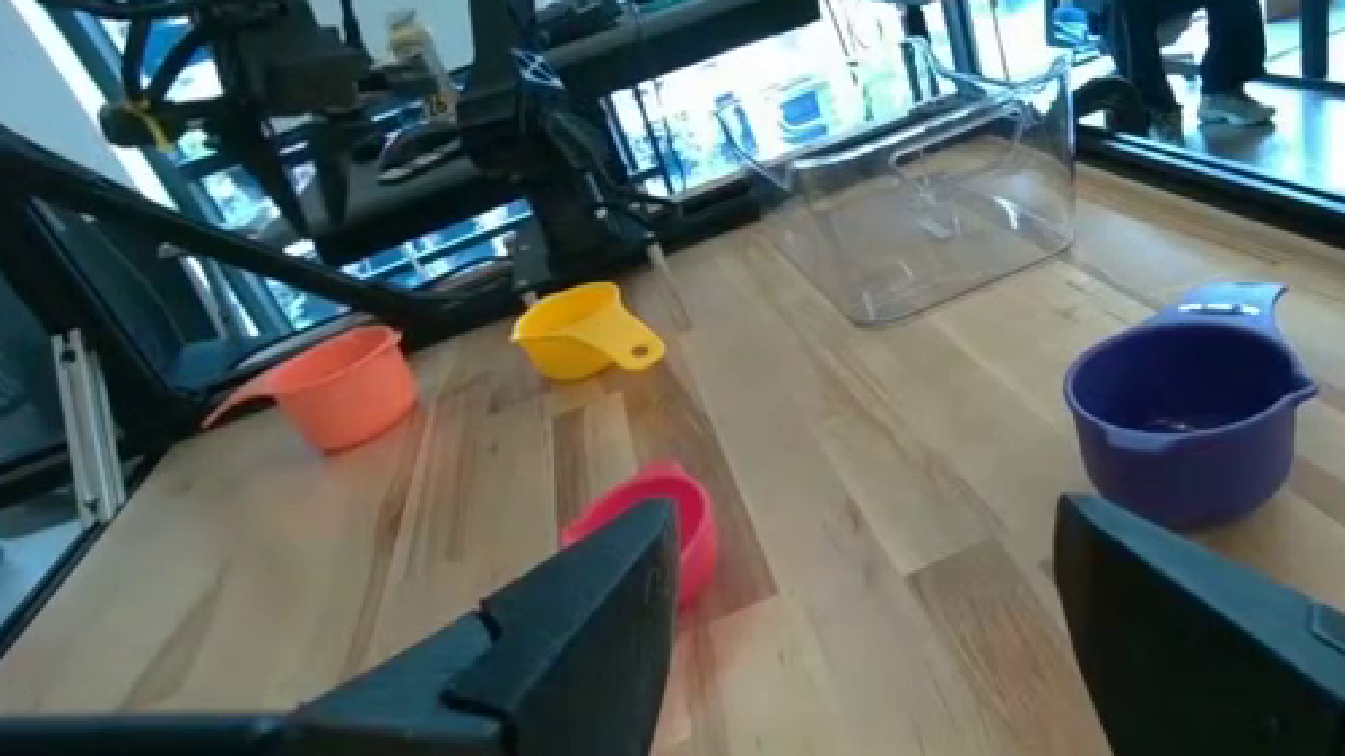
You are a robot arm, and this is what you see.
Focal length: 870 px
Measure the width of the dark purple-blue measuring cup at (1187, 391) from the image. Report lengths in metres. Leave out the unit. 0.074
